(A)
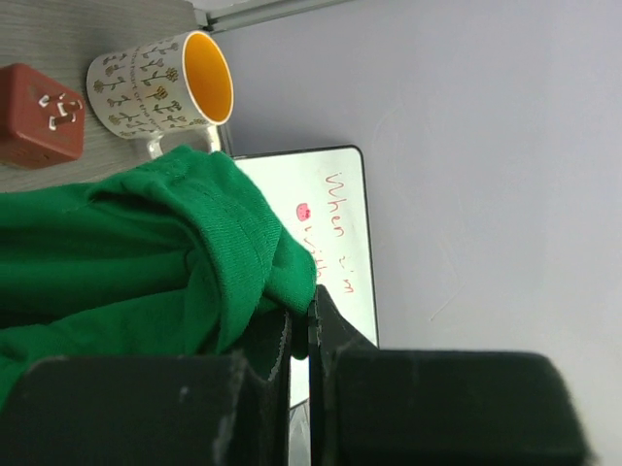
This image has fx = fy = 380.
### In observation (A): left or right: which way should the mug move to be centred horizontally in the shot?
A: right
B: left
A

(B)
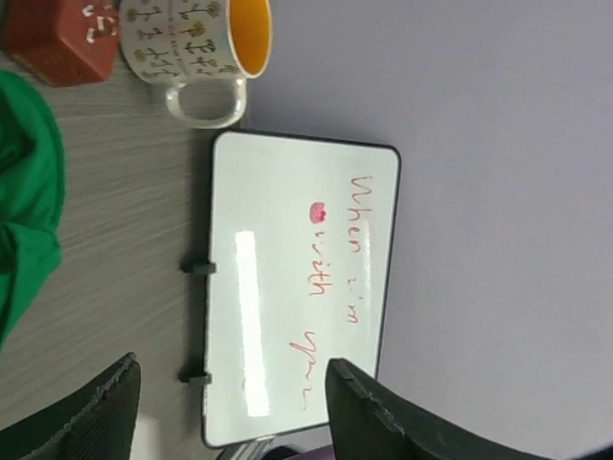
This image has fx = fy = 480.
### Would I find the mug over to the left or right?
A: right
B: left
B

